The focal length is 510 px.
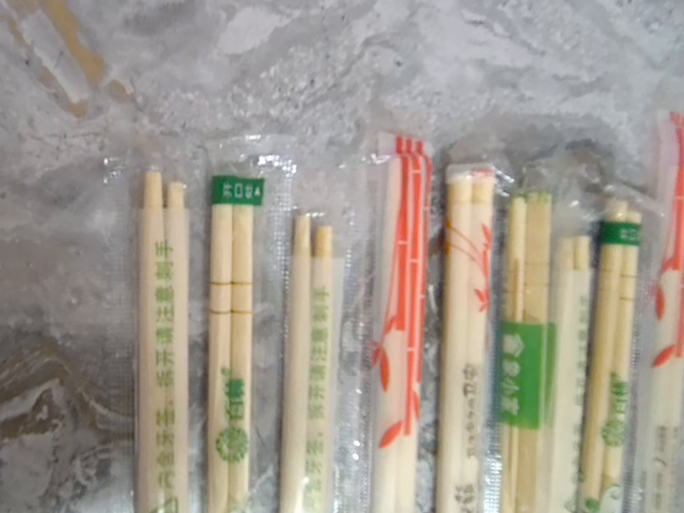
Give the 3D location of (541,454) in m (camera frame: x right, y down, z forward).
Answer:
(0.050, 0.050, 0.163)

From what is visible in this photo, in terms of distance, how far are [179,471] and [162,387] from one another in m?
0.018

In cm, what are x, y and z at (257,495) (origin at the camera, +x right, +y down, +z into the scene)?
(-2.0, 5.3, 12.1)

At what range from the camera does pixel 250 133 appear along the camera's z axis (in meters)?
0.117

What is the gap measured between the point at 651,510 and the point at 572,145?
4.13 inches

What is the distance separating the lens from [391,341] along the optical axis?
135 mm

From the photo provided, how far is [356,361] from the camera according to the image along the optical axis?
13.4 centimetres

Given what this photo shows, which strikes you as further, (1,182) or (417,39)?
(417,39)

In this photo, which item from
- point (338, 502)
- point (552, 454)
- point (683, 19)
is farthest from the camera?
point (683, 19)

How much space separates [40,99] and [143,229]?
3.3 cm

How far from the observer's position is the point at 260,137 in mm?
119

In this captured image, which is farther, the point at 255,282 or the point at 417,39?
the point at 417,39

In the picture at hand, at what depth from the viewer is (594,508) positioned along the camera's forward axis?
0.582ft

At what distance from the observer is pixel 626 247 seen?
177mm

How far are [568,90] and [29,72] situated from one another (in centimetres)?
14.4

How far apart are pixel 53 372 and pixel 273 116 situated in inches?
2.86

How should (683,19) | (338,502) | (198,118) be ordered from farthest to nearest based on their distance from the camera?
(683,19) > (338,502) > (198,118)

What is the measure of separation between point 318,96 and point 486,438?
0.098m

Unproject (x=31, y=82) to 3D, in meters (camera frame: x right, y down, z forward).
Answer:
(-0.062, -0.033, 0.091)

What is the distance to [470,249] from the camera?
0.479ft

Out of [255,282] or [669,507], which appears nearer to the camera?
[255,282]

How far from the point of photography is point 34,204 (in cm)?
9.2

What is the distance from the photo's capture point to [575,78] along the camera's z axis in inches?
6.67
